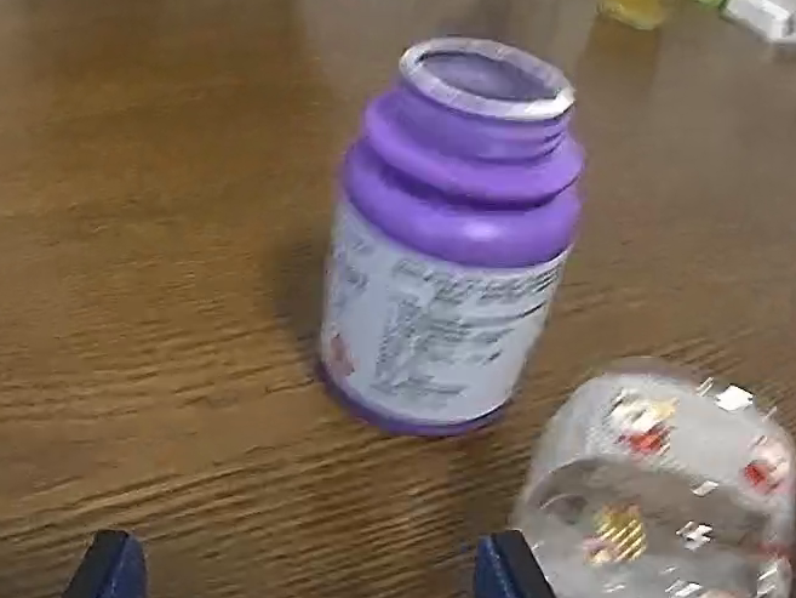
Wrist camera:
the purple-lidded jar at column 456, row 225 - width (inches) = 2.3
